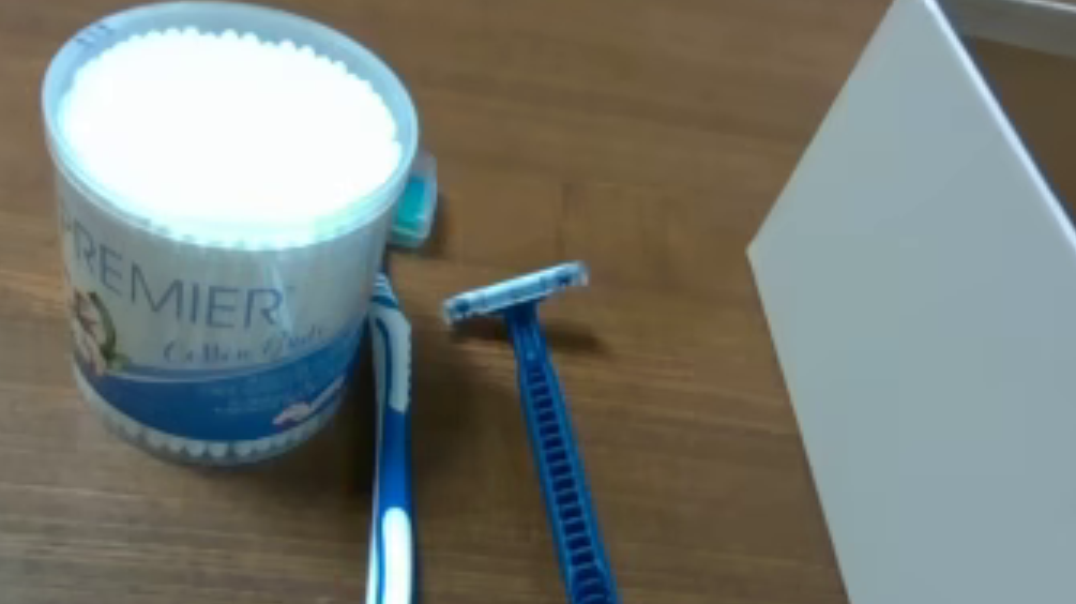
1. For someone standing in front of the camera and facing it, is the round cotton-swab jar to their right or left?
right
2. Assuming x increases rightward, does the round cotton-swab jar have a smaller x-coordinate than the image's centre pixel?
yes
